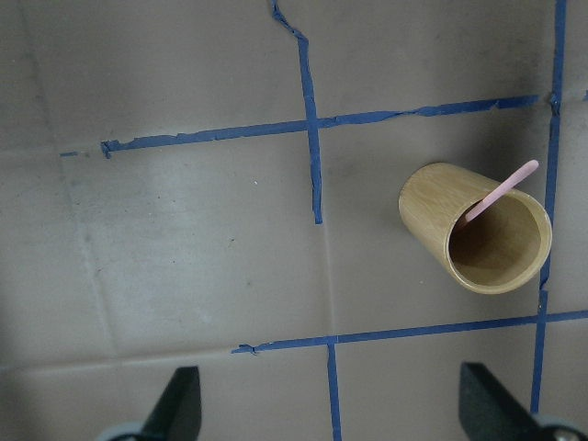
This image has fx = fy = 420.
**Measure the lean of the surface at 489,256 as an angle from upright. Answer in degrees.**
approximately 1 deg

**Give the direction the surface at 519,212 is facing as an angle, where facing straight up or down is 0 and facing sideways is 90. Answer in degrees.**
approximately 88 deg

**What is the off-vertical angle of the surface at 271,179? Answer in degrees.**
approximately 90 deg

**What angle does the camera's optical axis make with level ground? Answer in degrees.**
approximately 73 deg

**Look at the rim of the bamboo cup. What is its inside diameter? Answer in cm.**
approximately 7.6 centimetres

